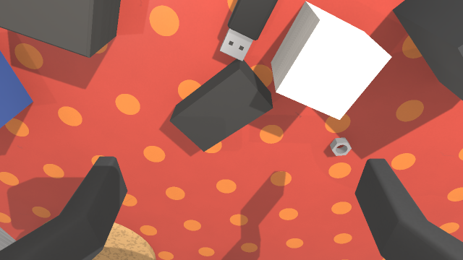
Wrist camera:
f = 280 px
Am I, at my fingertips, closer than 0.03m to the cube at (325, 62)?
No.
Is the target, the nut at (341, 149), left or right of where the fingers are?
I'm going with right.
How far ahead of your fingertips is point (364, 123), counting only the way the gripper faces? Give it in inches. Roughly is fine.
2in or so.
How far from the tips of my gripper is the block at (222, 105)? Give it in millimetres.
About 37mm.
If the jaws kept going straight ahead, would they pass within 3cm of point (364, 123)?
No.
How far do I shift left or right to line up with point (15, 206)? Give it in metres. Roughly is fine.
0.17m to the left, more or less.
